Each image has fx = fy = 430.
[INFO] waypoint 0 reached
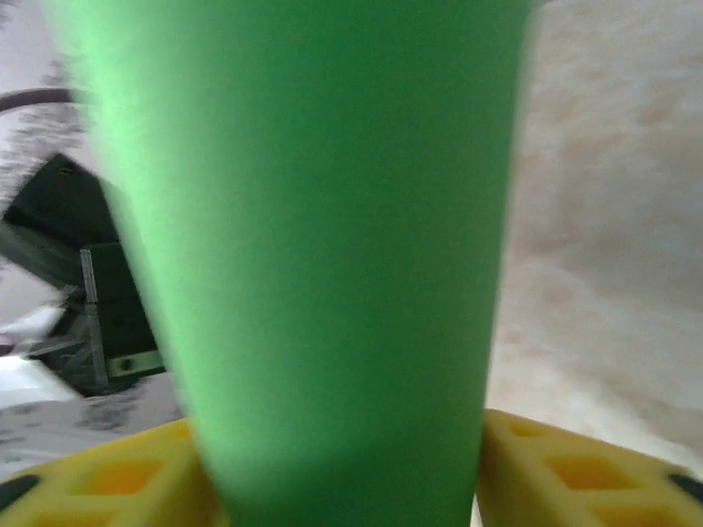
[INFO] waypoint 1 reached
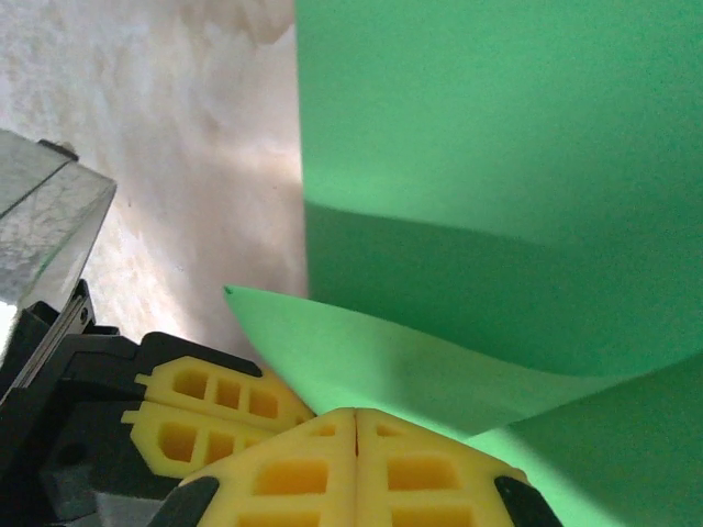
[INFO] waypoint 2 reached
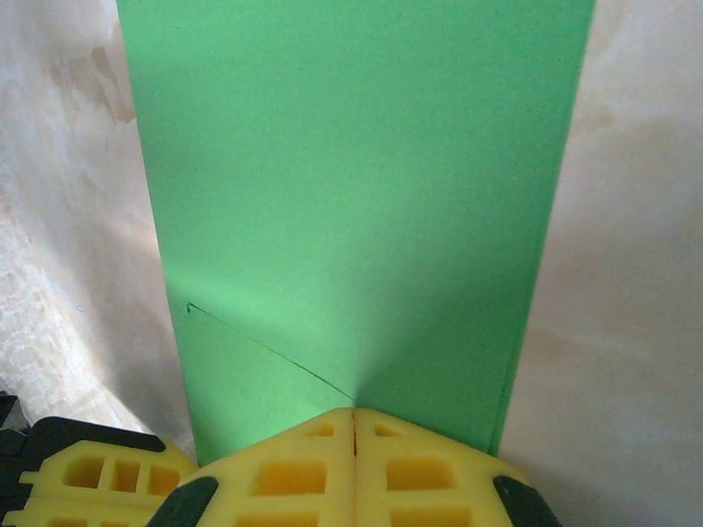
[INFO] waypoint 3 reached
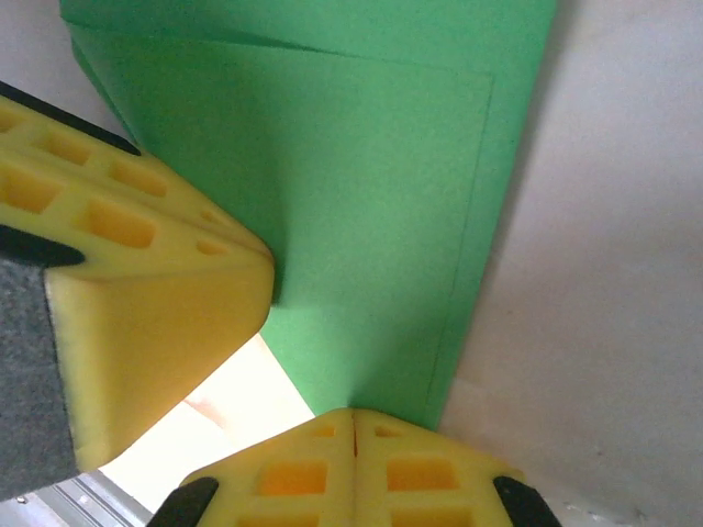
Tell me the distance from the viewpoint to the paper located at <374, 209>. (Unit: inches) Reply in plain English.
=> From the lens, the paper located at <374, 209> is about 2.7 in away.
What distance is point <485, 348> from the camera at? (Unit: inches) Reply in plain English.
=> From the look of it, point <485, 348> is 2.8 in from the camera.
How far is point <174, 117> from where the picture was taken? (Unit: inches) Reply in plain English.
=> Seen from the camera, point <174, 117> lies at a depth of 3.3 in.
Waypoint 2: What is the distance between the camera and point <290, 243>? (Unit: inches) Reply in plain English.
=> Point <290, 243> lies at roughly 3.6 in from the camera.
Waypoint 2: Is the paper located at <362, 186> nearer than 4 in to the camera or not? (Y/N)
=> Y.
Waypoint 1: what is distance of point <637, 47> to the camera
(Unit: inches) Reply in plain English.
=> The range from the camera to point <637, 47> is 2.5 in.
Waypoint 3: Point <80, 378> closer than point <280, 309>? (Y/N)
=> Y.
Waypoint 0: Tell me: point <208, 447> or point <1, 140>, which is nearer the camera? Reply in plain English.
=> Comparing point <208, 447> and point <1, 140>, the smaller distance from the camera belongs to point <208, 447>.
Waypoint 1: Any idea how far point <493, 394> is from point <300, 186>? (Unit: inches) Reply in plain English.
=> The distance separating point <493, 394> and point <300, 186> is roughly 3.0 in.
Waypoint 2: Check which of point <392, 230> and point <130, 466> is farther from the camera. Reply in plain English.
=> Of point <392, 230> and point <130, 466>, the more remote from the camera is point <130, 466>.
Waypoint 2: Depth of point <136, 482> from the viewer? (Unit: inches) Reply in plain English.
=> The depth at point <136, 482> is 5.6 in.
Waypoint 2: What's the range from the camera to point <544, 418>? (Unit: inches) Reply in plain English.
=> The distance from the camera to point <544, 418> is 2.6 in.
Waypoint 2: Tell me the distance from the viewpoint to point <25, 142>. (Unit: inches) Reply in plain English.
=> In camera coordinates, point <25, 142> has a depth of 7.3 in.
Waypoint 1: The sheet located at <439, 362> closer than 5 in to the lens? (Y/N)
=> Y.
